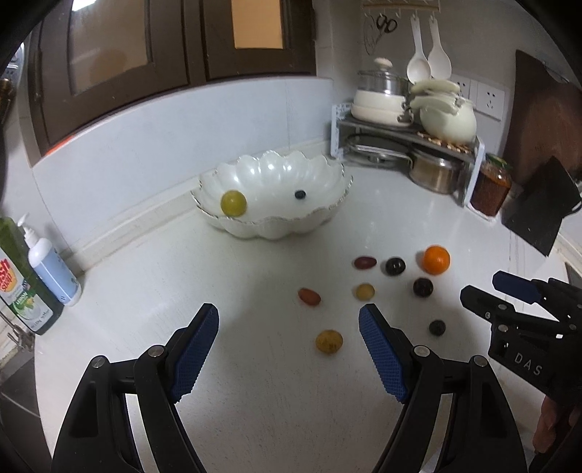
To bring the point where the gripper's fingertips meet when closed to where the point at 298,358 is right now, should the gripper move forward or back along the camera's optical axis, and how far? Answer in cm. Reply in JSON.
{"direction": "forward", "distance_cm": 8.2}

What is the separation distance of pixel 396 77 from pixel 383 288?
19.45 inches

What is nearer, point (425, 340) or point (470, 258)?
point (425, 340)

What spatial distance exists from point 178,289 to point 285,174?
0.328 metres

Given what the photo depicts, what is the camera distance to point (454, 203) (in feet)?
1.412

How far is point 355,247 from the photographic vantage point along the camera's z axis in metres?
0.334

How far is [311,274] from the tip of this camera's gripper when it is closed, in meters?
0.171

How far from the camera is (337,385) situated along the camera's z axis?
0.187 metres

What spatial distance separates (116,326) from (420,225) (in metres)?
0.533

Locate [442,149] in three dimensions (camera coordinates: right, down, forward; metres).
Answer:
(0.340, -0.215, 0.374)

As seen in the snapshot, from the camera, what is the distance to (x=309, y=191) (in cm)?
44.1

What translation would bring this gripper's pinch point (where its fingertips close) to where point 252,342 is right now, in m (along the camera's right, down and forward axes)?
(-0.040, 0.071, 0.098)

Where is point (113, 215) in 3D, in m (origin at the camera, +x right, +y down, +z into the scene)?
(-0.345, -0.062, 0.340)

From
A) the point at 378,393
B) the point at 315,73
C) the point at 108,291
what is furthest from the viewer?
the point at 315,73

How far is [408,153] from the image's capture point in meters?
0.499

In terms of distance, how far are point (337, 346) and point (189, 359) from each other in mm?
172

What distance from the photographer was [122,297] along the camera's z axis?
275 mm

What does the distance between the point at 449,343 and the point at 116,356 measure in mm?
416

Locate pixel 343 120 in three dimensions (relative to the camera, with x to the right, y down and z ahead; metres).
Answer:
(0.146, -0.333, 0.514)

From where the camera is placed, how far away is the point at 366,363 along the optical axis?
0.661ft

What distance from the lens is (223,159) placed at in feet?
1.496

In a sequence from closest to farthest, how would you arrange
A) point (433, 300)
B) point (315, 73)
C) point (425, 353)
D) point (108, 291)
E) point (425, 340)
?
point (425, 353) < point (425, 340) < point (433, 300) < point (108, 291) < point (315, 73)

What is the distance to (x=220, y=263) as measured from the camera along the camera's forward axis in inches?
12.69

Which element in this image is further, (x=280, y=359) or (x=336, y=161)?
(x=336, y=161)

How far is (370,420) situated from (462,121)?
1.883ft

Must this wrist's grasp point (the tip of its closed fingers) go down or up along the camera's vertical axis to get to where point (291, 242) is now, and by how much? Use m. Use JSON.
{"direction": "up", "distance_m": 0.042}

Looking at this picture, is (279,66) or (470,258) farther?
(279,66)
